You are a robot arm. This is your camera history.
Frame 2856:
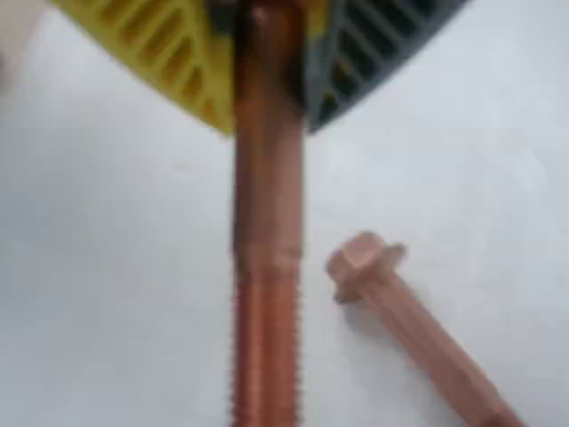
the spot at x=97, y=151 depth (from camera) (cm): 21.0
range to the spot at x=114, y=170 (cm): 21.3
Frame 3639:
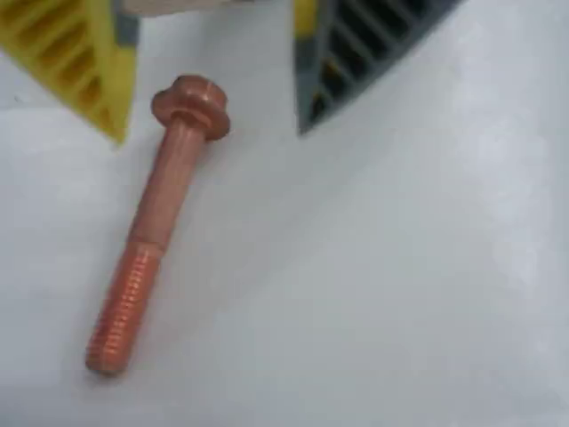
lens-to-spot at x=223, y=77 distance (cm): 17.8
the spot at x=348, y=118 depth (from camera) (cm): 18.5
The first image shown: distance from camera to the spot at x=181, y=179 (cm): 21.4
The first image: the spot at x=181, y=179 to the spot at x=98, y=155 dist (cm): 4.4
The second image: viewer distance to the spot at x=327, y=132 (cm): 18.7
